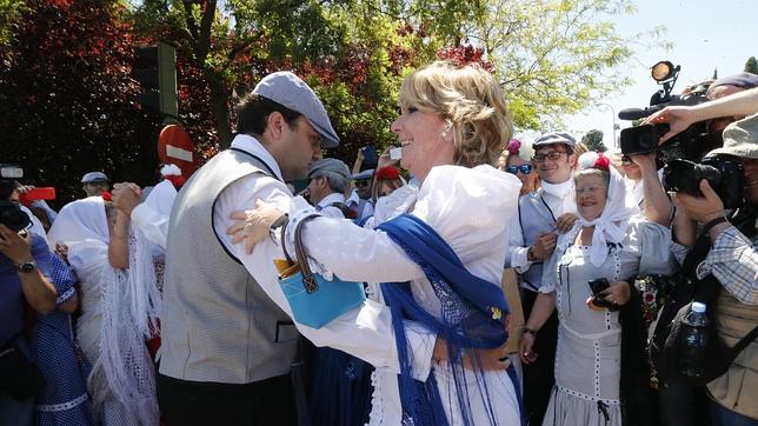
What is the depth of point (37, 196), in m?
3.900
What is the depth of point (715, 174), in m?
2.307
